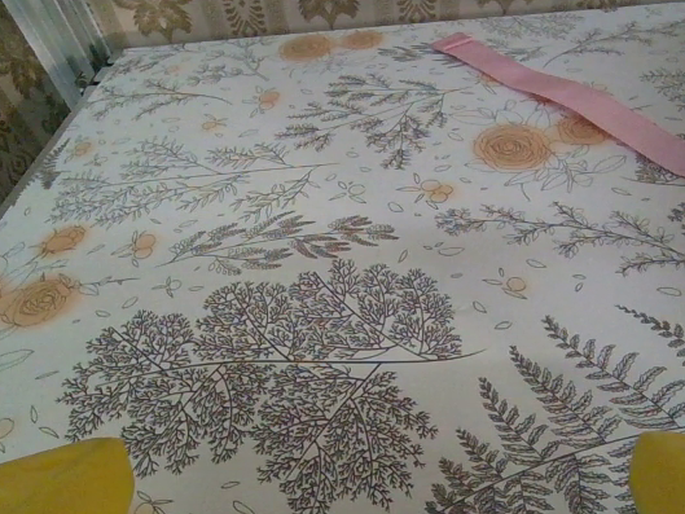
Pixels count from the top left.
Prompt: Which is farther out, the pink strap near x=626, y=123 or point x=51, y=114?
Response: Point x=51, y=114.

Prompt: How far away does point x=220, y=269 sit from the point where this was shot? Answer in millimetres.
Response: About 232 mm.

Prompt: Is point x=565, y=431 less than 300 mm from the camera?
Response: Yes.

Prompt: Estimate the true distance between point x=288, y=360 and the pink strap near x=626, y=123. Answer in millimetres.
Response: About 215 mm.

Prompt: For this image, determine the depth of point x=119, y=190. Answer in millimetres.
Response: About 284 mm.

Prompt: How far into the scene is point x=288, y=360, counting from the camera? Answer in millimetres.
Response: About 195 mm.

